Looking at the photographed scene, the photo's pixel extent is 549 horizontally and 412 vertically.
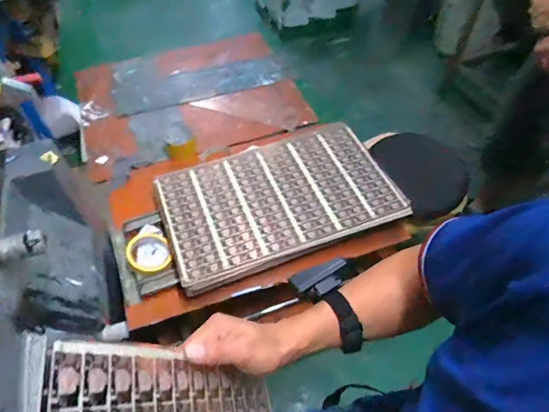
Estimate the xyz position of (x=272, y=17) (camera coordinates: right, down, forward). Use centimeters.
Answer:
(-1.6, -126.3, 269.3)

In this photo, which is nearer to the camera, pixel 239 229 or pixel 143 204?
pixel 239 229

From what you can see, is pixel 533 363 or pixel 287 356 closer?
pixel 287 356

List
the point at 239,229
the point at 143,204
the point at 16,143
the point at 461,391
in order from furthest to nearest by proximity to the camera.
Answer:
the point at 16,143
the point at 143,204
the point at 239,229
the point at 461,391

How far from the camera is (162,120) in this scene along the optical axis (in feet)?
3.988

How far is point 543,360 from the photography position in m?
0.454

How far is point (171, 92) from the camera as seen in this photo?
1314mm

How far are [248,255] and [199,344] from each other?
45.5cm

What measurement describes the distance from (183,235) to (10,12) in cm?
144.1

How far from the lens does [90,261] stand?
2.490 ft

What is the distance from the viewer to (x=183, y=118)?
1.216 meters

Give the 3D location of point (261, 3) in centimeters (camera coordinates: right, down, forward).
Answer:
(-8.5, -132.5, 262.0)

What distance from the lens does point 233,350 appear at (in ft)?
1.260

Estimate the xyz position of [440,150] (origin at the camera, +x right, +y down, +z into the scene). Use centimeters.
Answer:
(48.4, -16.3, 117.3)

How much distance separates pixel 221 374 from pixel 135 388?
0.124 metres

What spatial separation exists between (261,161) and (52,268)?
0.515 metres

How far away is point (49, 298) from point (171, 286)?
26.4 centimetres

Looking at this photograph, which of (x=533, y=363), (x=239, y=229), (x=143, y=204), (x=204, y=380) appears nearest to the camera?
(x=204, y=380)

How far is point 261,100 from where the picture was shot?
1233 millimetres

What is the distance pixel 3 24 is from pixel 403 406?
193.5 centimetres

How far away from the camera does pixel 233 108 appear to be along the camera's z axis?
1.236 metres

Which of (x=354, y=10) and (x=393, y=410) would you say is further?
(x=354, y=10)

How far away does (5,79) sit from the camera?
0.585m
